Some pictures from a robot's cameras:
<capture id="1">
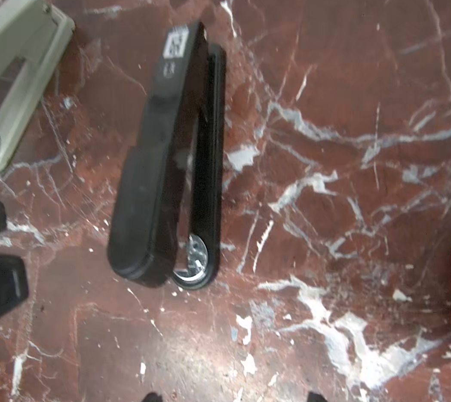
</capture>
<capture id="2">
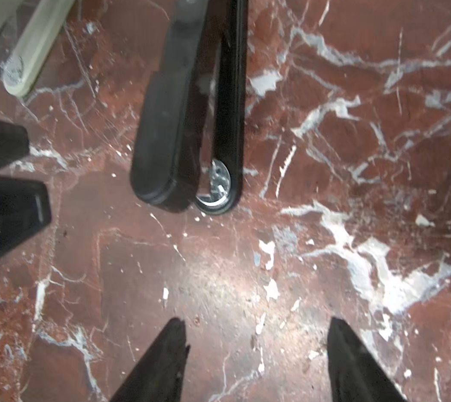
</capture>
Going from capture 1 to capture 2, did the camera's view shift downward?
yes

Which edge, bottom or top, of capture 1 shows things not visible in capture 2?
top

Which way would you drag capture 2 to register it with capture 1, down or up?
down

